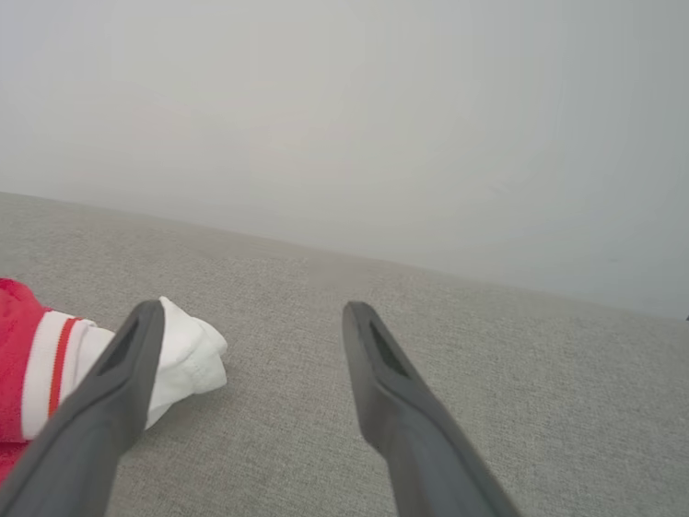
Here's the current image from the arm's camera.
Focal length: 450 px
Can you tell if the point at x=384, y=444 is closer to the camera than the point at x=168, y=163? Yes.
Distance of the point at x=275, y=153 from the lens? (Unit: mm) 575
If you measured from the camera, would the point at x=449, y=204 or the point at x=257, y=497 be closer? point at x=257, y=497
